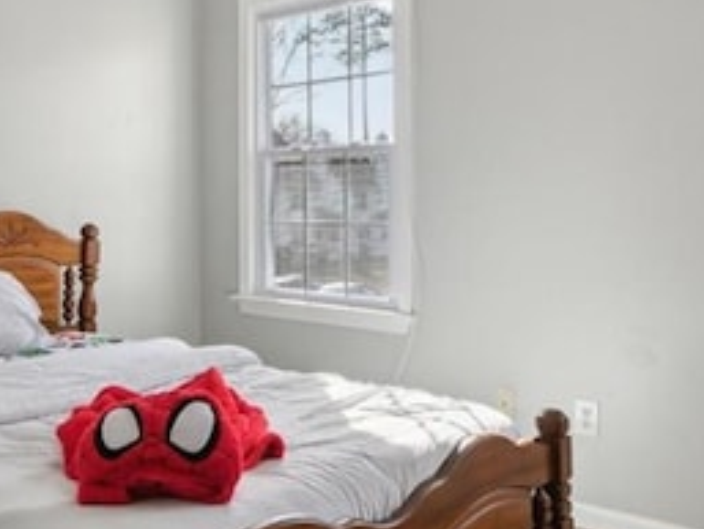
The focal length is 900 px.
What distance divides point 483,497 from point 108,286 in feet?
7.65

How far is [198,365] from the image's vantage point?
283cm

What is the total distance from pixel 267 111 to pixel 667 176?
1.88 metres

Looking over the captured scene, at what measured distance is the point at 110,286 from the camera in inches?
160

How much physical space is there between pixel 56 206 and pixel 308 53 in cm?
135

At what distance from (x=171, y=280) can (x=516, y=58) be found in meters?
1.94

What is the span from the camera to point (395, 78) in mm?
3778

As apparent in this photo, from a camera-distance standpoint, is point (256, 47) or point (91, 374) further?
point (256, 47)

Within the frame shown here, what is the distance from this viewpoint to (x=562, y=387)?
345cm

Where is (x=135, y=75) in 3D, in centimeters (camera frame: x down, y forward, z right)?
(-90, 414, -103)

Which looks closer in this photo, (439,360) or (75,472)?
(75,472)

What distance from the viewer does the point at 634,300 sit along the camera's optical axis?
3277 mm

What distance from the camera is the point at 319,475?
6.41ft

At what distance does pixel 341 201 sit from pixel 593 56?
1243 millimetres

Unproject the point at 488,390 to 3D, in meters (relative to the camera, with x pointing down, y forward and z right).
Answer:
(0.47, 3.62, 0.50)

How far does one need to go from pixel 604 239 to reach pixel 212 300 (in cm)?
197

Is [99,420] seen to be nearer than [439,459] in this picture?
Yes

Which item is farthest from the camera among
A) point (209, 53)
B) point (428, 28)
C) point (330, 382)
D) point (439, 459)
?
point (209, 53)

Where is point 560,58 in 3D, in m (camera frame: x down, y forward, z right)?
(-0.74, 3.37, 0.72)

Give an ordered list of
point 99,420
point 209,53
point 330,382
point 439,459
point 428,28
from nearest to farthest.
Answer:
1. point 99,420
2. point 439,459
3. point 330,382
4. point 428,28
5. point 209,53

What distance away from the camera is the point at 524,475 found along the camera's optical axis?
2419 mm

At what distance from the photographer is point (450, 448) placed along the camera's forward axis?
2.32 m

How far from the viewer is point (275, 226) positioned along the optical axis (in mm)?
4347
